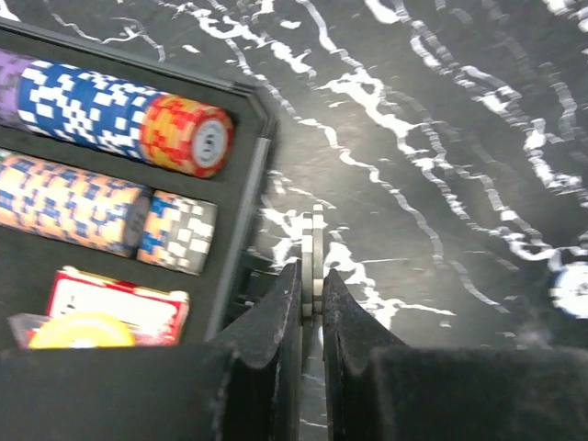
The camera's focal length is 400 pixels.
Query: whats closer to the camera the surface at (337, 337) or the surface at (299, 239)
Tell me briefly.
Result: Going with the surface at (337, 337).
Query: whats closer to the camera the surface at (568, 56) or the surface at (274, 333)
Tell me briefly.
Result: Going with the surface at (274, 333).
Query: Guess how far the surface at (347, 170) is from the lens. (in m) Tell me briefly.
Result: Roughly 0.269 m.
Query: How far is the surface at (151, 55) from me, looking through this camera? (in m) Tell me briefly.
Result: Roughly 0.272 m from the viewpoint.
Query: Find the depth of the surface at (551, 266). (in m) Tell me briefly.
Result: Approximately 0.267 m.
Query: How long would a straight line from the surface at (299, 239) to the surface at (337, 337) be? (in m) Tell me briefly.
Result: Somewhere around 0.194 m.
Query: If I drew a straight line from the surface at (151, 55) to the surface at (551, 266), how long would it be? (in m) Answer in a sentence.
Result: They're about 0.312 m apart.
